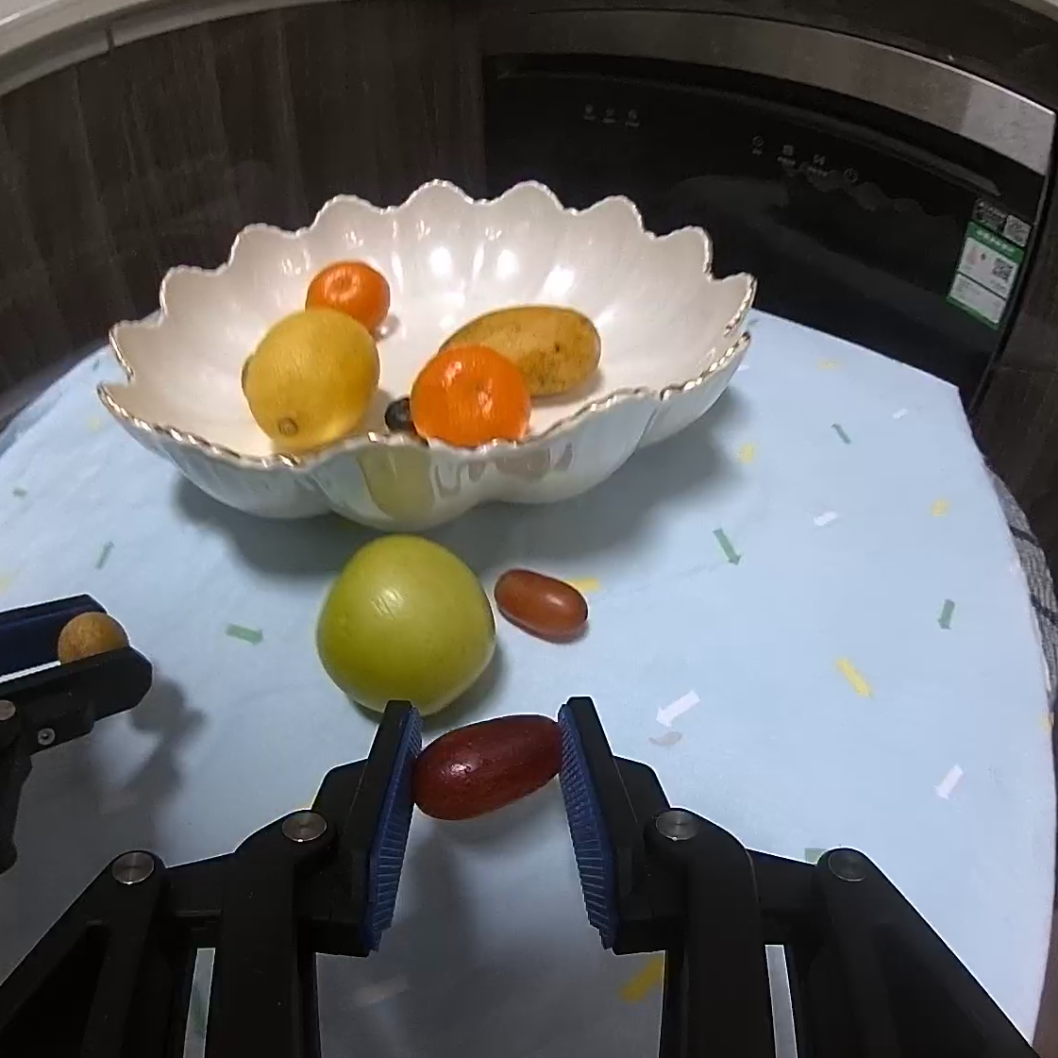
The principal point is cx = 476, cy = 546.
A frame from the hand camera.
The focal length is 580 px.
[request] Give me the signed offset of the green apple from the camera along each of the axes x right, y down, z forward, in millimeters.
[reply] -19, 14, 136
